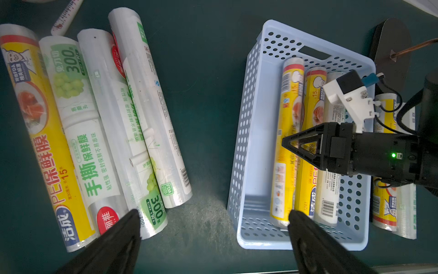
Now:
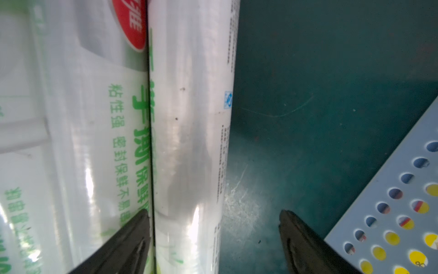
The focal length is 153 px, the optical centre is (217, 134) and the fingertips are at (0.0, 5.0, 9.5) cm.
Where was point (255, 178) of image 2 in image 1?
[188, 120]
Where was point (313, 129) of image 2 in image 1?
[204, 91]
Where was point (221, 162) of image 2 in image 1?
[162, 104]
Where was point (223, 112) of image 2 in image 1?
[156, 86]
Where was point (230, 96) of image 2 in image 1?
[158, 82]
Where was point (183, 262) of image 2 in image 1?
[159, 145]
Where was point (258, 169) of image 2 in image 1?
[188, 116]
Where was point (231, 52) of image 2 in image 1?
[152, 68]
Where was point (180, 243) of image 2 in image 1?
[155, 137]
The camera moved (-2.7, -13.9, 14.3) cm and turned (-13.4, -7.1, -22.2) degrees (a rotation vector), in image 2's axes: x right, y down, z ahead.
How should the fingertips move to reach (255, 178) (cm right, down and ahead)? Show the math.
Same point in image 1: (188, 120)
Lens distortion: small
With the camera's turn undone = (188, 120) rotated by (13.4, 7.1, 22.2) degrees = (221, 77)
Shift in y = 77 - 178 = -101 px
Pixels from centre = 77 - 134 = -57 px
Depth = (focal length · move down - pixels from centre · move ahead) / shift = (153 · (-13.9) - (-57) · 14.3) / (-101) = (-2126.7 - (-815.1)) / (-101) = -1311.6 / (-101) = 13.0 cm
Right of the camera ≈ 3.2 cm
Down from the camera ≈ 3.5 cm
Offset = (right, down, depth) - fingertips = (3.2, 3.5, 13.0) - (0.0, 5.0, 9.5) = (3.2, -1.5, 3.5) cm
If I closed now, would that point be between the fingertips? no
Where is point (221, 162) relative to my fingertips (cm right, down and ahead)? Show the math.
Same point in image 1: (162, 104)
Lens distortion: small, but non-square pixels can throw off triangulation
Estimated depth ≈ 8.8 cm
Right of the camera = (x - centre x) · depth / focal length = (221 - 217) · 8.8 / 153 = 0.2 cm
Down from the camera = (y - centre y) · depth / focal length = (162 - 134) · 8.8 / 153 = 1.6 cm
Offset = (right, down, depth) - fingertips = (0.2, 1.6, 8.8) - (0.0, 5.0, 9.5) = (0.2, -3.4, -0.7) cm
If I closed now, would that point be between the fingertips? no
